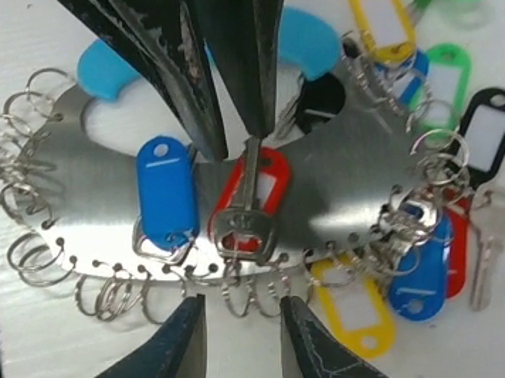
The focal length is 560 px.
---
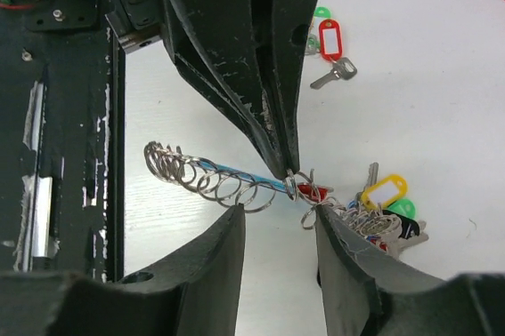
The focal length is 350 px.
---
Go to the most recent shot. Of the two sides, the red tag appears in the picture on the right.
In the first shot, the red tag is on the right.
